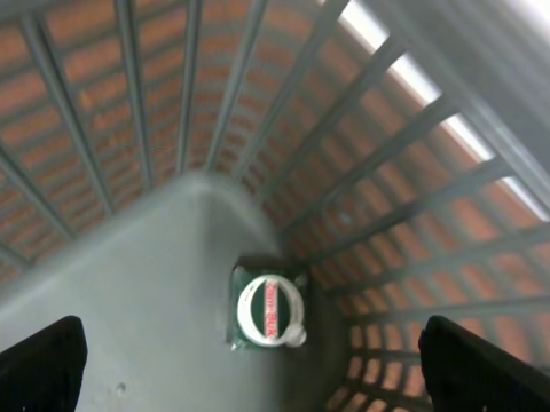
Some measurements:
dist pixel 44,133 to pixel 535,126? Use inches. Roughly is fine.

8 in

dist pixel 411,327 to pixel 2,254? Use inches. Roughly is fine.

11 in

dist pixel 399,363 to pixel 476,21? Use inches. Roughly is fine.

9 in

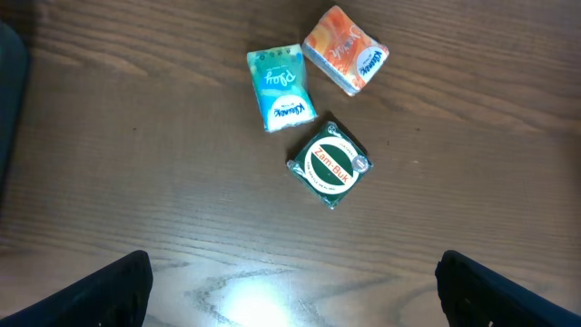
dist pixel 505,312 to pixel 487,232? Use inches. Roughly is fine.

13 in

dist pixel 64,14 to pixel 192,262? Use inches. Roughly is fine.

11 in

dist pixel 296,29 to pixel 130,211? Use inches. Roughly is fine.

10 in

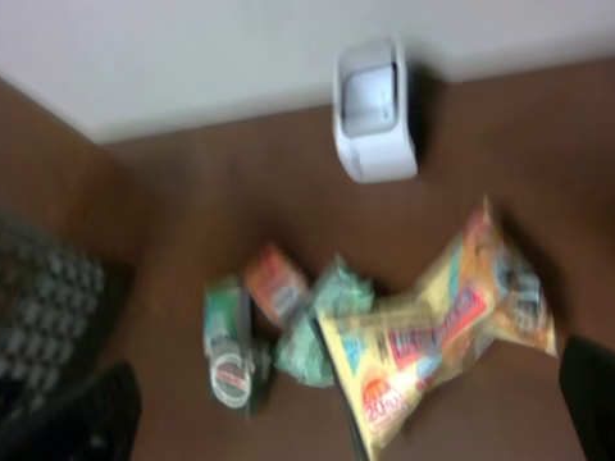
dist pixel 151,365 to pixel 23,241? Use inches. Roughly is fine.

9 in

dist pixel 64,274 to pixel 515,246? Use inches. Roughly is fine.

22 in

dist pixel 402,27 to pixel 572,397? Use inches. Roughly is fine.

19 in

